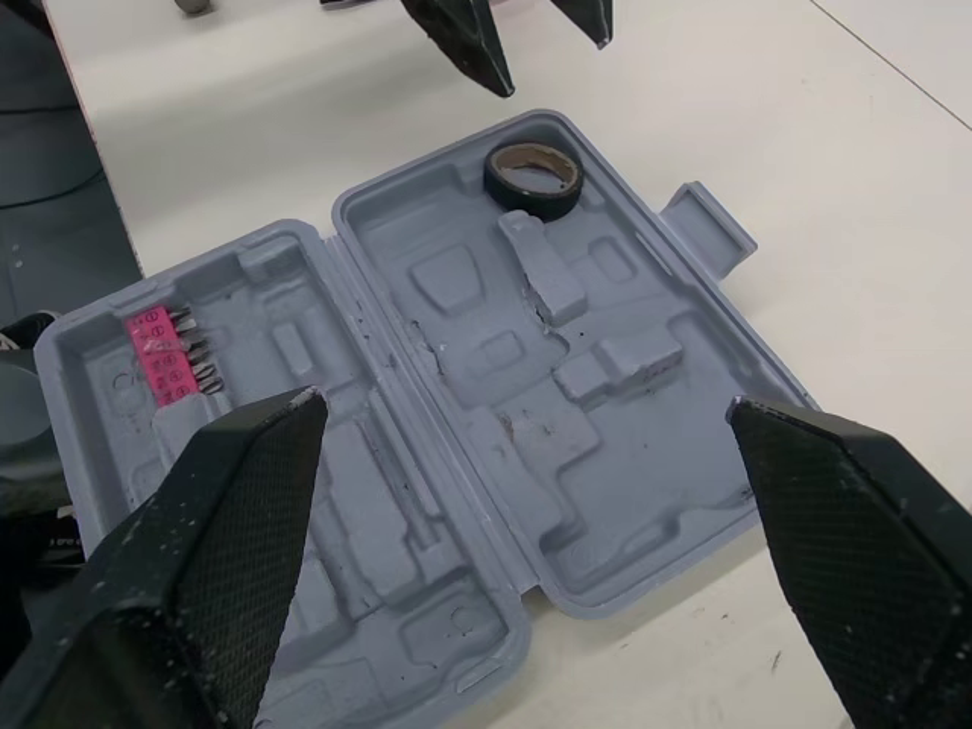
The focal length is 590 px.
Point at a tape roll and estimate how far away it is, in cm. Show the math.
Position in the image: (532, 196)
Opposite edges: (485, 164), (581, 193)
Apparent size = sqrt((581 - 485)^2 + (193 - 164)^2) = 100 px
Real size ≈ 4.5 cm
Distance = focal length * real size / apparent size = 590 * 4.5 / 100 = 26.6 cm
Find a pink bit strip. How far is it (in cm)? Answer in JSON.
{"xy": [160, 348], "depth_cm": 23.1}
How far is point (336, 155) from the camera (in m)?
0.293
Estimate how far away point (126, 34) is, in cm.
34.0
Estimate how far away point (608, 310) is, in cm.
24.1
